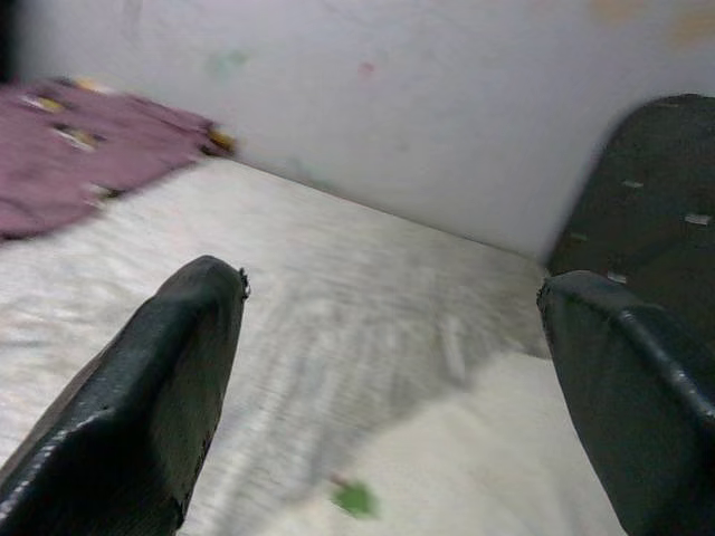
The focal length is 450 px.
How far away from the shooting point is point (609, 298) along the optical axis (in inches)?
3.11

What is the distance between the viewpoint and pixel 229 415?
0.58 metres

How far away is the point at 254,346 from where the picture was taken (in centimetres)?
70.3

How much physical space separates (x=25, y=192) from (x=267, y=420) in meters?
0.69

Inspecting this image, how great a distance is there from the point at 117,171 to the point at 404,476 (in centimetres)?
98.8

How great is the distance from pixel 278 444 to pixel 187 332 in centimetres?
54.1

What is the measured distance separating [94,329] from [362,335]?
417 mm

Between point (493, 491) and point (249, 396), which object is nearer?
point (493, 491)

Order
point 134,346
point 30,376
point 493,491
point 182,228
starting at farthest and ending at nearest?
point 182,228, point 30,376, point 493,491, point 134,346

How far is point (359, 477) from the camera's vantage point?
40.2 centimetres

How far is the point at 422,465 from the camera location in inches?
16.02

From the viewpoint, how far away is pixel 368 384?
703 mm

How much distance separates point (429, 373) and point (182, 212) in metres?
0.65

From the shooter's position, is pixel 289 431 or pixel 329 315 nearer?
pixel 289 431

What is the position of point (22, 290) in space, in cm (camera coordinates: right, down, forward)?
(-49.4, 3.9, 67.0)

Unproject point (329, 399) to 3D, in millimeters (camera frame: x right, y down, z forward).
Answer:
(-41, 193, 653)

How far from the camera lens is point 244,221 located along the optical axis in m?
1.07

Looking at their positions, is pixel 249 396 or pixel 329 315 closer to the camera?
pixel 249 396

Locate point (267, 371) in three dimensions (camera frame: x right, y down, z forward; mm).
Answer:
(-131, 156, 664)

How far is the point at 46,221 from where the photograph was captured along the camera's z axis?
0.82 meters

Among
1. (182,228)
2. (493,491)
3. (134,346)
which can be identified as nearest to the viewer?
(134,346)

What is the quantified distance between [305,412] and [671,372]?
0.60m

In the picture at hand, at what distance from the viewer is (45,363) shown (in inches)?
22.41
